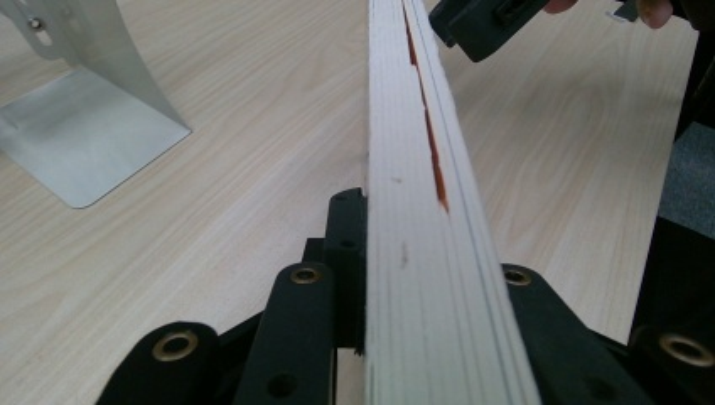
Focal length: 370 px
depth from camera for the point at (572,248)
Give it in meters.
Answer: 0.202
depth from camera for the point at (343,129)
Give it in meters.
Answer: 0.257
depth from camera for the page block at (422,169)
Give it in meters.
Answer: 0.078
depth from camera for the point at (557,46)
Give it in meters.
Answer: 0.325
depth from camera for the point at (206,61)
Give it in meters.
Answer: 0.304
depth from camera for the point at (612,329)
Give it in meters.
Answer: 0.176
